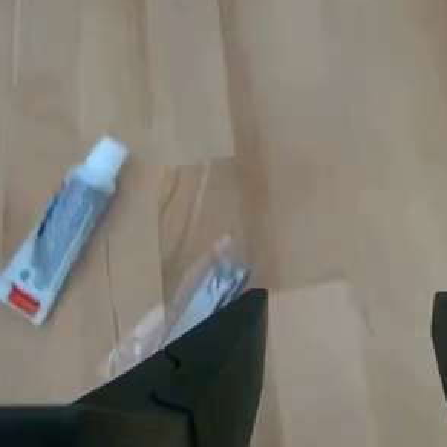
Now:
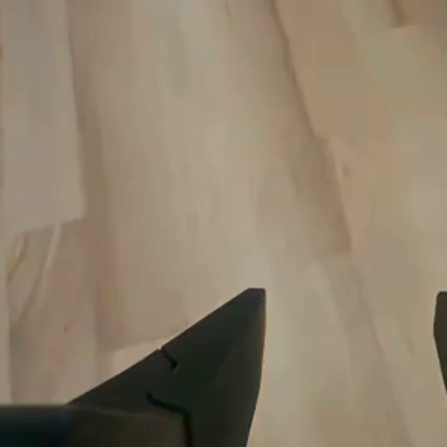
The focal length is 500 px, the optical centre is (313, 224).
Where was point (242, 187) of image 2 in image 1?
[401, 128]
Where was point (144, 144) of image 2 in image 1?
[295, 81]
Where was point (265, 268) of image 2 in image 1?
[428, 215]
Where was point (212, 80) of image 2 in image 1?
[365, 14]
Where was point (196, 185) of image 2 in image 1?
[351, 125]
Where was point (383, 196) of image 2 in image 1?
out of view
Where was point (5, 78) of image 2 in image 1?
[152, 13]
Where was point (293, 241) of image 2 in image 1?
out of view
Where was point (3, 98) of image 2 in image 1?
[151, 33]
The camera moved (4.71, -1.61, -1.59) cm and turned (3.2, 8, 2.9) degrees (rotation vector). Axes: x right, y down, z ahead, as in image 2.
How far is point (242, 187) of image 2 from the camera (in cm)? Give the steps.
Match in image 1: (401, 128)
Lens distortion: small
Corrected for the turn = (401, 128) rotated by (-3.2, -8, -2.9) degrees = (326, 155)
Shift in x = 326 - 242 = 84 px
Pixels from centre = 326 - 313 = 13 px
Depth = (focal length * move right - pixels from centre * move ahead) / shift = (500 * 4.71 - 13 * (-1.59)) / 84 = (2355 - (-20.67)) / 84 = 2375.67 / 84 = 28.3 cm
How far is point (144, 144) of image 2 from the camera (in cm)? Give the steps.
Match in image 1: (295, 81)
Lens distortion: small
Corrected for the turn = (295, 81) rotated by (-3.2, -8, -2.9) degrees = (218, 112)
Shift in x = 218 - 144 = 74 px
Pixels from centre = 218 - 313 = -95 px
Depth = (focal length * move right - pixels from centre * move ahead) / shift = (500 * 4.71 - (-95) * (-1.59)) / 74 = (2355 - 151.05) / 74 = 2203.95 / 74 = 29.8 cm
